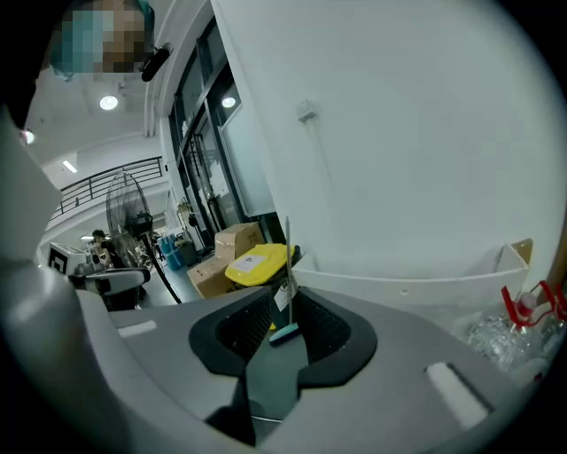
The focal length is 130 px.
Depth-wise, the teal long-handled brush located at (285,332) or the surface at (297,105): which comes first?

The surface at (297,105)

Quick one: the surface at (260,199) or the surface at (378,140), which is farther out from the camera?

The surface at (260,199)

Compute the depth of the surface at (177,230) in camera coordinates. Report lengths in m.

3.543 metres

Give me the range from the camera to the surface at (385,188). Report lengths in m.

0.447 metres

